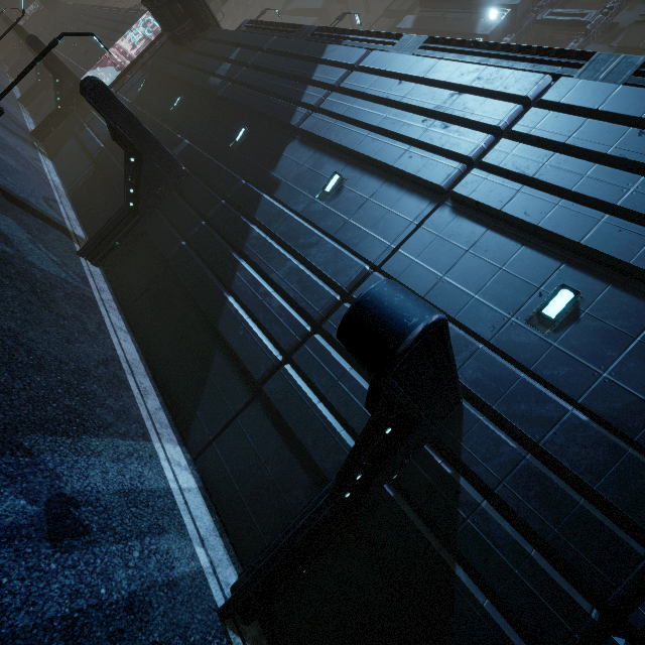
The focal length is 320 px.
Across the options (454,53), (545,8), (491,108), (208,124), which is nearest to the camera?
(491,108)

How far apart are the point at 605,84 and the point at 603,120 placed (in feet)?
2.87

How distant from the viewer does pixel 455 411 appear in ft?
17.4

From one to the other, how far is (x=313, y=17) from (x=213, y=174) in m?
42.4

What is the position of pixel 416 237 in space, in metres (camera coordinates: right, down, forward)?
(2.11, -1.91, 7.22)

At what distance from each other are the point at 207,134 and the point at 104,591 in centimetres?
1458

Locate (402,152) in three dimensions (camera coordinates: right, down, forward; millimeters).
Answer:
(2020, -4282, 8133)

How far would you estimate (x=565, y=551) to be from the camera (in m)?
4.16

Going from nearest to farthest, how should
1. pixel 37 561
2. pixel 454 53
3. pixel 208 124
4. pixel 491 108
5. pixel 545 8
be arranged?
pixel 37 561 → pixel 491 108 → pixel 454 53 → pixel 208 124 → pixel 545 8

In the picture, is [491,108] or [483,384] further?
[491,108]

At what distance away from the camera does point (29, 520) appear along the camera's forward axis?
3.97 metres

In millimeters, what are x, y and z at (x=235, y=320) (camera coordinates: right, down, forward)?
(-2198, -38, 8133)

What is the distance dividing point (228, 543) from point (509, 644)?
465 centimetres

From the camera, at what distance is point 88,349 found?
7637 millimetres

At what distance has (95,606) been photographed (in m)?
3.79

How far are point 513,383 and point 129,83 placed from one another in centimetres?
2681

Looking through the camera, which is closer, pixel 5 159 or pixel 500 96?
pixel 500 96

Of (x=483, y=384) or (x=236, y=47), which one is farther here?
(x=236, y=47)

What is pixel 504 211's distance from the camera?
21.0ft

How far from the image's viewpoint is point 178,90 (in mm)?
16469

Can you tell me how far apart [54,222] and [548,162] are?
16.0 metres

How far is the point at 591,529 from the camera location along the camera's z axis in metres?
4.14

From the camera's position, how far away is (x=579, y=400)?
4887 mm
